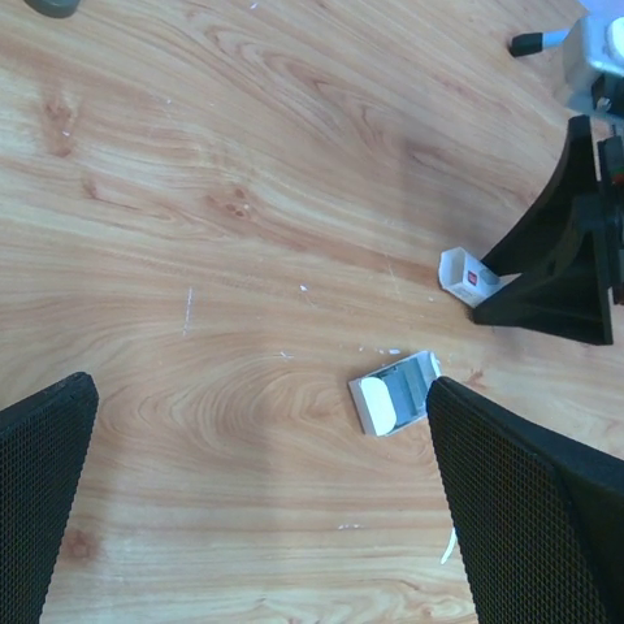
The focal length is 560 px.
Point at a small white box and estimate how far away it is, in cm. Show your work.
Location: (468, 280)
Edge pixels: (441, 259), (490, 295)
Span in the image = √((490 - 441)² + (295 - 259)²) = 61 px
Actual span ≈ 3.9 cm
Distance = focal length · actual span / span in the image = 560 · 3.9 / 61 = 35.8 cm
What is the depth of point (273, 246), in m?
0.29
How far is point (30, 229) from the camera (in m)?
0.22
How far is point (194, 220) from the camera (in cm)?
26.6
